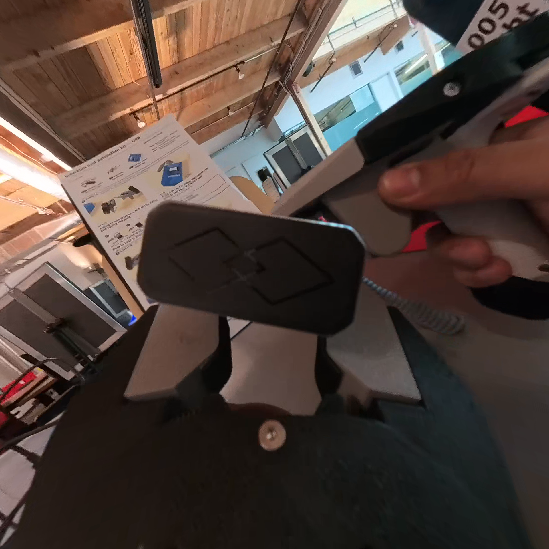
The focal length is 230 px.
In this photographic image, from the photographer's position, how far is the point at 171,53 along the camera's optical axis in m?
3.386

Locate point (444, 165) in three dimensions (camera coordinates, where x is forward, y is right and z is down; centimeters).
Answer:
(9.9, 7.3, -4.7)

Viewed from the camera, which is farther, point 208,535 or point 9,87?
point 9,87

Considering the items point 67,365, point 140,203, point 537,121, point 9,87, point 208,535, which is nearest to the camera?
point 208,535

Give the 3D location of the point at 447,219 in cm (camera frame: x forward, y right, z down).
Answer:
(12.0, 9.0, -2.8)

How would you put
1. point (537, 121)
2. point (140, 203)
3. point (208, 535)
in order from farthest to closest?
point (140, 203)
point (537, 121)
point (208, 535)

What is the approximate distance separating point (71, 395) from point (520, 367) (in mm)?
233

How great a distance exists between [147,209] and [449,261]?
1.667ft

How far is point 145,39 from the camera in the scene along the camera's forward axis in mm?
2463

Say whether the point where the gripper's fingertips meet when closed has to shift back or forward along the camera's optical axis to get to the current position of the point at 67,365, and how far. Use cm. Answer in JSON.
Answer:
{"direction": "back", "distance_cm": 8.4}

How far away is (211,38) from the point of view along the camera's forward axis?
358.0 centimetres

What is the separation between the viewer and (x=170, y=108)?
14.816ft

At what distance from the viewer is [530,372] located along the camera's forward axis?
0.145 metres

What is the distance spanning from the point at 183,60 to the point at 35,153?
2531 mm

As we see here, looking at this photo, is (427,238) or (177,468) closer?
(177,468)

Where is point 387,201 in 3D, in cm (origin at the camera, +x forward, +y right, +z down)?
(11.2, 5.5, -3.6)

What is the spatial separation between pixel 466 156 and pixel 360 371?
10.0cm

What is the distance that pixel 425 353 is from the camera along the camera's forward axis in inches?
2.87

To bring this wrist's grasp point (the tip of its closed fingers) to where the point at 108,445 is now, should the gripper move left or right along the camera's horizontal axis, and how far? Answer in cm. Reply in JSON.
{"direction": "left", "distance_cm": 3.7}

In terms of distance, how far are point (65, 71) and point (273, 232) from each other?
4.329 m

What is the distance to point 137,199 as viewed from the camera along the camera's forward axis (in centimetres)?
47.7

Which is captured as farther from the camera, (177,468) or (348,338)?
(348,338)

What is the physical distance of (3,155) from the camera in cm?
223.4

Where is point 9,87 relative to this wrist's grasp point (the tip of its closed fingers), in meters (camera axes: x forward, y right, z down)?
(2.288, -2.810, -1.962)

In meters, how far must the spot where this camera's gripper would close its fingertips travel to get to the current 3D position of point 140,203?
0.442

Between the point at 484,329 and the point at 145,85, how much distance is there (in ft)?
15.988

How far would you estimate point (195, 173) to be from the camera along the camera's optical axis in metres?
0.504
